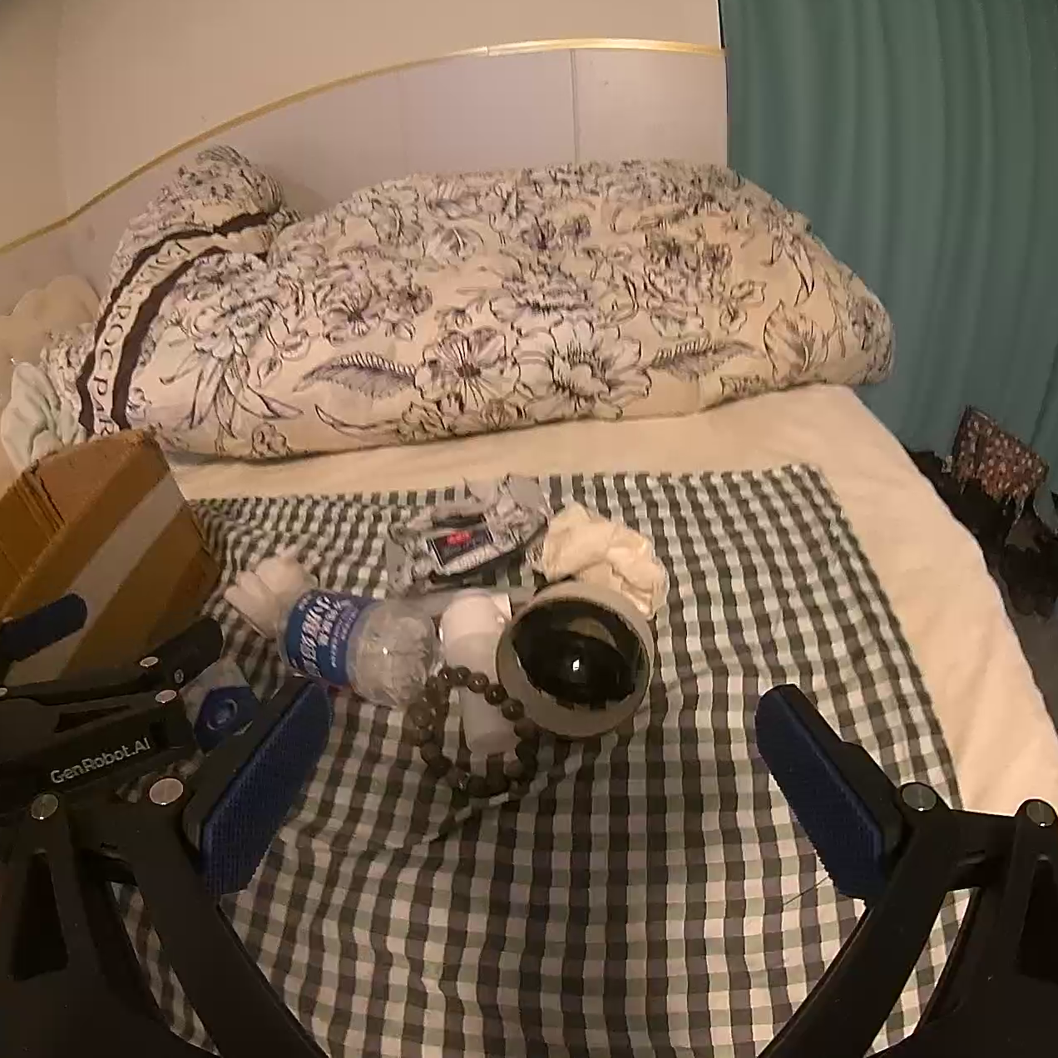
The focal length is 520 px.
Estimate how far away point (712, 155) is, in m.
0.864
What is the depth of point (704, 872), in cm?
20.0
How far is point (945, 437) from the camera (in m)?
1.325
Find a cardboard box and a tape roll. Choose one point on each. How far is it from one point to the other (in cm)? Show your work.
Cardboard box: at (131, 579), depth ~ 27.5 cm
Tape roll: at (594, 605), depth ~ 28.0 cm
Offset across the image ~ 31.8 cm
Depth offset = 28.0 - 27.5 = 0.5 cm
Total distance = sqrt(offset across the image**2 + depth offset**2) = sqrt(31.8**2 + 0.5**2) = 31.8 cm
